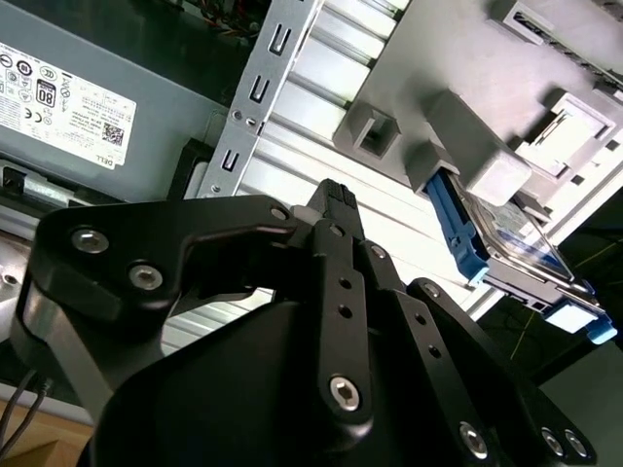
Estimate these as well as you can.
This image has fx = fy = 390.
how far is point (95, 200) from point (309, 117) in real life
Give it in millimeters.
199
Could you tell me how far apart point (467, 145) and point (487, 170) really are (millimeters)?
39
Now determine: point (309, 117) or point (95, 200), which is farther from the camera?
point (309, 117)
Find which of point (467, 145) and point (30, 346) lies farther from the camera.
point (467, 145)
